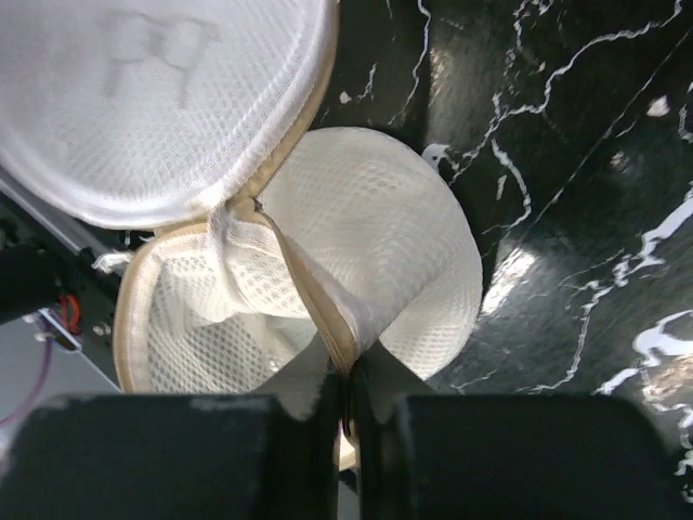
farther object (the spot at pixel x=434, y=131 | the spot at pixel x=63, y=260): the spot at pixel x=63, y=260
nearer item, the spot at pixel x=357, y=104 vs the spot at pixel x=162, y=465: the spot at pixel x=162, y=465
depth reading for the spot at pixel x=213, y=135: 0.152 m
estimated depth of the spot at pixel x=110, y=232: 0.353 m
